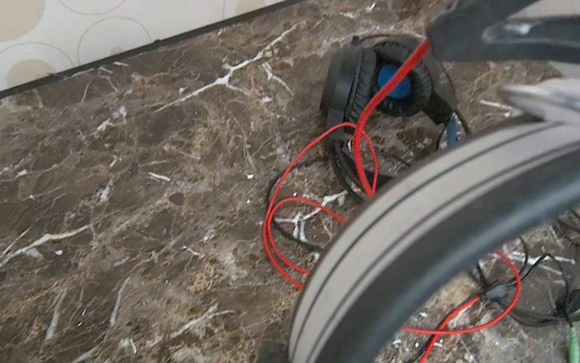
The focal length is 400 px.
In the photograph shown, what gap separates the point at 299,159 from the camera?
497 millimetres

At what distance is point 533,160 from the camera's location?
0.06 metres

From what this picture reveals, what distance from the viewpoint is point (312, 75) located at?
57.0 centimetres

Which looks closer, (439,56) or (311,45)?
(439,56)

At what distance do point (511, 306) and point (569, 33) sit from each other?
370 mm

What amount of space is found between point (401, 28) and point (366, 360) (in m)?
0.66

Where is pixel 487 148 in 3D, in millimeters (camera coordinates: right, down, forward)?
(36, -6, 71)

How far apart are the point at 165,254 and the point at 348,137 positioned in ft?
0.78

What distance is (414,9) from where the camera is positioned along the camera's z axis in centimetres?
67.4

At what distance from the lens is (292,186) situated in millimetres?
478

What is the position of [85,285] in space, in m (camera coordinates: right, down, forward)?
(-0.196, 0.090, 0.402)

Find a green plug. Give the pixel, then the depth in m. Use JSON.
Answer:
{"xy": [572, 348], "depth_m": 0.414}

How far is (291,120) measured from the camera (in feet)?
1.72

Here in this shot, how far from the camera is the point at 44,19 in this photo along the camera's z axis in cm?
49.1

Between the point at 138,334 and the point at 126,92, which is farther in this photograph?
the point at 126,92

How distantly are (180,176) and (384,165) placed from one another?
9.81 inches

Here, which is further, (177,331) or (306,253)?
(306,253)

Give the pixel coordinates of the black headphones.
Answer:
(380, 81)

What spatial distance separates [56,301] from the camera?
1.287 ft
